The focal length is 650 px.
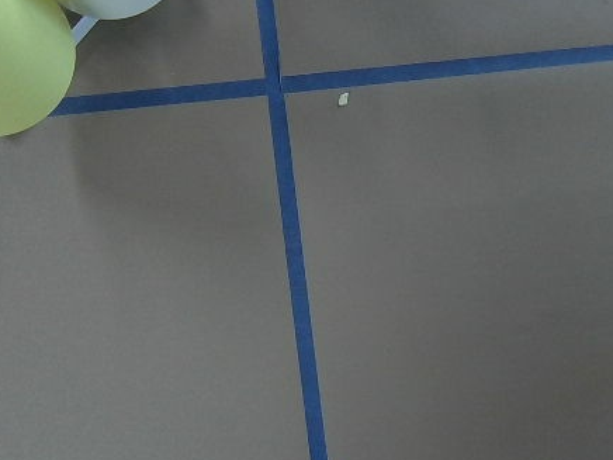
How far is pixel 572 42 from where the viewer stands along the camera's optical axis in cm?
39.0

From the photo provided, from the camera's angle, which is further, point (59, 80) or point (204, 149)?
point (204, 149)

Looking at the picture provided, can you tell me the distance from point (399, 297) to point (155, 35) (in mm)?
206

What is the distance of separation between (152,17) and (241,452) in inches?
9.96

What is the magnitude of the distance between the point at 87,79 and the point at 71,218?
0.08 m

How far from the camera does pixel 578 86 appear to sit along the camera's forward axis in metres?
0.39

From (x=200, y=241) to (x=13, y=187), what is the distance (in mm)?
107

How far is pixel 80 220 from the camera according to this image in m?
0.37

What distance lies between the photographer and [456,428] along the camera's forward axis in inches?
15.02

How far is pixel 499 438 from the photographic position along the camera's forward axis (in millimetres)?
383

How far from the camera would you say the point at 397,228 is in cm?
38.2

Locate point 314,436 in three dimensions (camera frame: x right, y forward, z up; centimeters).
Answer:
(0.5, 37.7, -12.0)

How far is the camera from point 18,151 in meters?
0.37

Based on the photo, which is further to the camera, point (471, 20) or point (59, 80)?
point (471, 20)

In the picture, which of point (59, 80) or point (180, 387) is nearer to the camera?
point (59, 80)

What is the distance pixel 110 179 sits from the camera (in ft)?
1.23

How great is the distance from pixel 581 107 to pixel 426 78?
0.10m

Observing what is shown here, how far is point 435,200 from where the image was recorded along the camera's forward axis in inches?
15.10

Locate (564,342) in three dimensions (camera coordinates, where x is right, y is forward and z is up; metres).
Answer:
(0.154, 0.386, -0.067)

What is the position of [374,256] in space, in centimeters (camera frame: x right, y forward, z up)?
(4.0, 38.1, -1.6)

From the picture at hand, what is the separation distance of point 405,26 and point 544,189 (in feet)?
0.42
